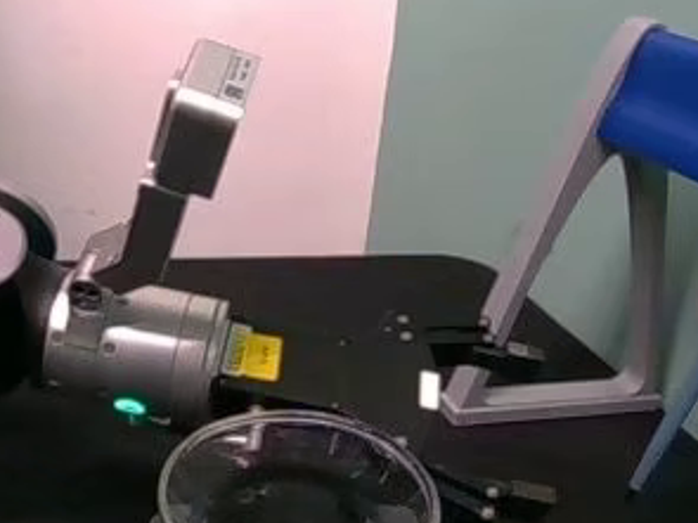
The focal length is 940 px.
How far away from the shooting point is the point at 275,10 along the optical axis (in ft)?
3.496

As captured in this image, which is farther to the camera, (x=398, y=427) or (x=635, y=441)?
(x=635, y=441)

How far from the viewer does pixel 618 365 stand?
2.473 ft

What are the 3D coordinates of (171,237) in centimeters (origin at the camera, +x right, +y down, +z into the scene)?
(-6.7, -0.9, 34.7)

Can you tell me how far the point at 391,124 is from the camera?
1142 mm

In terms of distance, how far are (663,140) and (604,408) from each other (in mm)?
223

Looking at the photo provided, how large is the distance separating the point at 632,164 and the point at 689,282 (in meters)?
0.113

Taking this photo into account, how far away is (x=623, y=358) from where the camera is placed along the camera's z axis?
70.5cm

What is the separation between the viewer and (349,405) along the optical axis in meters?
0.404

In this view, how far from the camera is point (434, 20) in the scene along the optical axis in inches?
40.34

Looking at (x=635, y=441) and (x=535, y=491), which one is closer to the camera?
(x=535, y=491)

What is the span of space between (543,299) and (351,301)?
177 millimetres

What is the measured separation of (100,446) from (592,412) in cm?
34.5

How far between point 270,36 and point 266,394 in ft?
2.459

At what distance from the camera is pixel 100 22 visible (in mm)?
1014

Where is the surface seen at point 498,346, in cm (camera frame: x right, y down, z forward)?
(7.0, 4.1, 45.8)

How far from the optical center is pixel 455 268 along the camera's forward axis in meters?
0.892

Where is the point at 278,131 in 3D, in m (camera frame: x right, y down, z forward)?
(-0.088, -0.158, 1.129)

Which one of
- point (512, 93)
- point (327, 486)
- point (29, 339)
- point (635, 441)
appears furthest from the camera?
point (512, 93)

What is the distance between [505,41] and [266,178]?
1.223 ft

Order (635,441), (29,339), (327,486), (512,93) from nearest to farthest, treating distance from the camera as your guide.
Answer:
(327,486) → (29,339) → (635,441) → (512,93)

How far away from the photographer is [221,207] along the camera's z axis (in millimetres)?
1149

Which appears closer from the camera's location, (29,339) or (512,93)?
(29,339)
